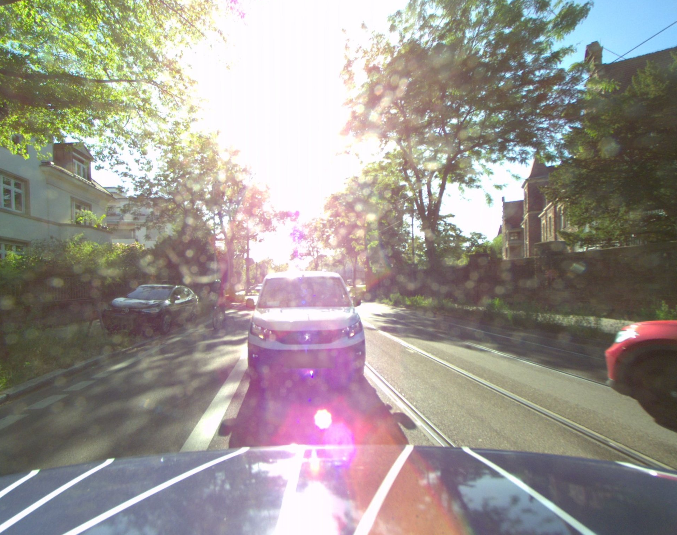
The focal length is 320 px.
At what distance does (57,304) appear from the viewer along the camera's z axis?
10.3m

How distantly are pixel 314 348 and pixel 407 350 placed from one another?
431 cm

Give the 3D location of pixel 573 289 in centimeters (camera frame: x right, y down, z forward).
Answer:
(839, 83, 1268)

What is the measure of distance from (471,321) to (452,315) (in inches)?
69.6

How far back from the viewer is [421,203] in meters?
15.8

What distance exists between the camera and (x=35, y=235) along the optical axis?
1520 cm

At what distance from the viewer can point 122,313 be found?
8.80 m

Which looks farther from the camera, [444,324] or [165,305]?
[444,324]

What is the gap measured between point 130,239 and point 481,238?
2838 inches

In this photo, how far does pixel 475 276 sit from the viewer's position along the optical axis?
18513 millimetres

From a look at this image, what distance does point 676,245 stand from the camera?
972 centimetres

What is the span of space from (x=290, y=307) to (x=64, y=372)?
14.5ft

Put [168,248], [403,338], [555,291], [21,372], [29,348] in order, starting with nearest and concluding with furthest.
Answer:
[21,372] < [29,348] < [403,338] < [555,291] < [168,248]

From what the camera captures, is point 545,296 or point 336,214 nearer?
point 545,296

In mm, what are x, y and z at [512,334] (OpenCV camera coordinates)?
(5095, 2027, 10108)

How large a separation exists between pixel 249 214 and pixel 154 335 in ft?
96.5

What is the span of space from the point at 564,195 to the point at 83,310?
22.4 metres

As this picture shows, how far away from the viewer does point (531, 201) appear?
198ft

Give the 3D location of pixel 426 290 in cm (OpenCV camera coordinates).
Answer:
(641, 183, 2501)

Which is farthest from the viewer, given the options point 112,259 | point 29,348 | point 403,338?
point 112,259

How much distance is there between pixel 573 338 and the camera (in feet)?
28.5

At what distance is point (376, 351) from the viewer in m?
7.64
